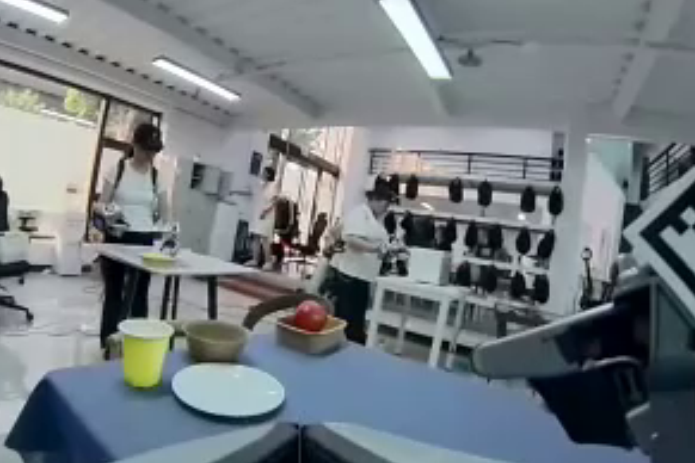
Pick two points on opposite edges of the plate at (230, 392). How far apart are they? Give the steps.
Actual size ≈ 14.5 cm
Opposite edges: (175, 391), (283, 391)
Size in pixels = 283 - 175 = 108 px
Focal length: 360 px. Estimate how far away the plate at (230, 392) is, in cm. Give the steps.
Distance = focal length * actual size / size in pixels = 360 * 14.5 / 108 = 48.3 cm
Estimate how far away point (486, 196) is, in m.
3.31
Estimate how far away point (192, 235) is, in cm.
542.8
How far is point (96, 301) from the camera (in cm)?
332.7
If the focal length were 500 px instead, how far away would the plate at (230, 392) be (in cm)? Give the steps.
Distance = focal length * actual size / size in pixels = 500 * 14.5 / 108 = 67.1 cm
